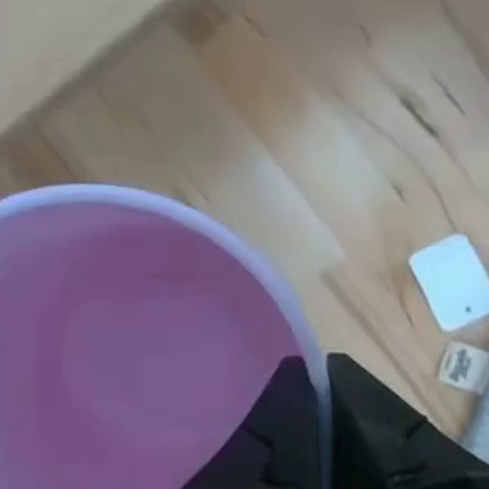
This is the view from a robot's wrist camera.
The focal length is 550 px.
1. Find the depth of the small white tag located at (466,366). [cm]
30.6 centimeters or so.
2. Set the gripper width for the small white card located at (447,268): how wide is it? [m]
It's about 0.037 meters across.
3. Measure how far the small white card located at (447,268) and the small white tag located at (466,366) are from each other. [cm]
It's about 5.6 centimeters.
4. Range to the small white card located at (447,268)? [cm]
Looks like 31.1 centimeters.
